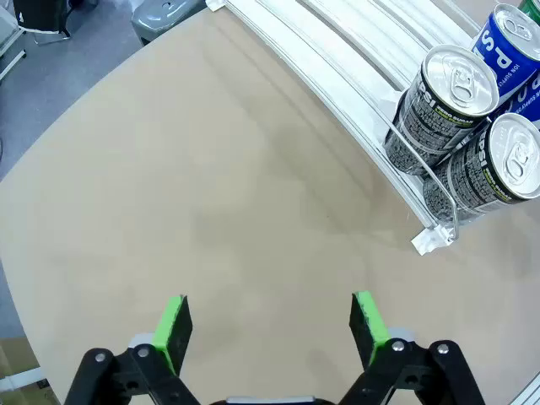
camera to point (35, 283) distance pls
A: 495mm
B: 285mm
B
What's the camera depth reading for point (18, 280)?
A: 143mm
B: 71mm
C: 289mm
C
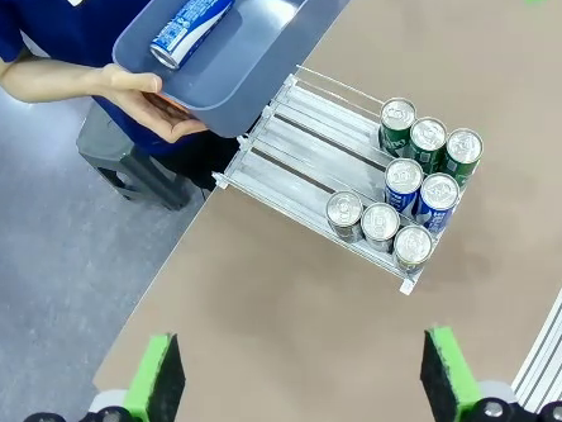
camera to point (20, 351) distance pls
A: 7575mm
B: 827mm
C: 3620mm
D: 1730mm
D
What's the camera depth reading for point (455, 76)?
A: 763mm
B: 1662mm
A
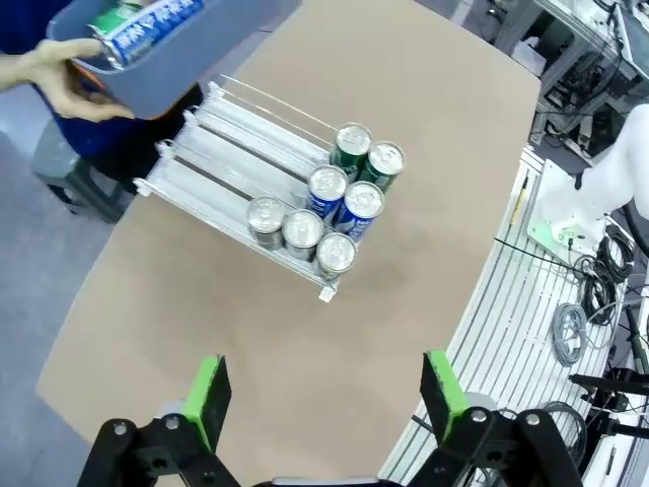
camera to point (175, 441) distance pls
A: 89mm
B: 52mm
A
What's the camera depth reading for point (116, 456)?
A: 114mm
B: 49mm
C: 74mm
C
